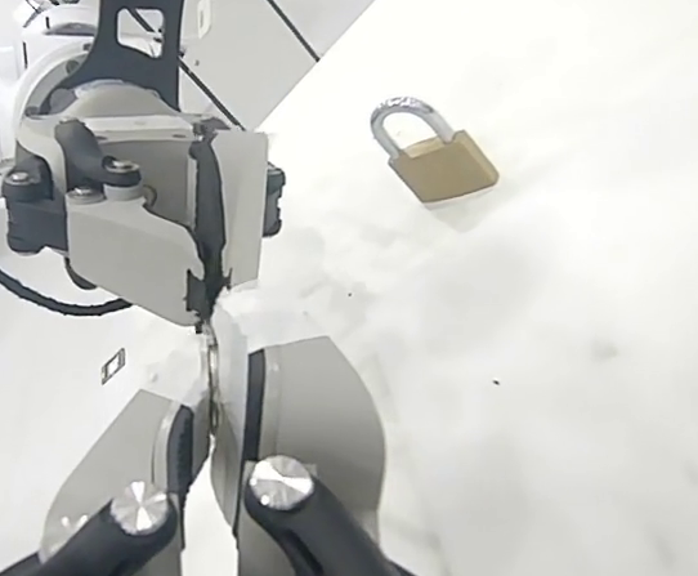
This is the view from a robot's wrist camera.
**Estimate the distance between the camera and the padlock at (442, 159). No need to be exact. Use a full sentence.**
From the viewpoint of this photo, the padlock at (442, 159) is 344mm away.

**I need to know which of pixel (442, 465) and pixel (594, 214) is farther from the camera. Use a full sentence.**
Given pixel (442, 465) and pixel (594, 214), the farther one from the lens is pixel (594, 214).

**How far apart are pixel (442, 465) and the padlock at (442, 159) in real space, point to point? No need to be exact. Use a full sentence.**
Between pixel (442, 465) and the padlock at (442, 159), the distance is 165mm.

**hey which is further back, pixel (693, 318) or pixel (623, 26)
Use a full sentence.**
Ranking pixel (693, 318) and pixel (623, 26) by depth, the farther comes out as pixel (623, 26).

**Camera-to-pixel (540, 295) range? No need to be exact. Use a full sentence.**
The camera sees pixel (540, 295) at a depth of 275mm.

**I want to know how far pixel (540, 295) is from pixel (693, 318). No need to be exact. Use a full sentence.**
The direct distance between pixel (540, 295) and pixel (693, 318) works out to 57mm.

**pixel (92, 56) further than 140mm from cam
True or false?**
true

**Say whether pixel (571, 366) is located less than 200mm from the camera that shot this. True or false?**
false

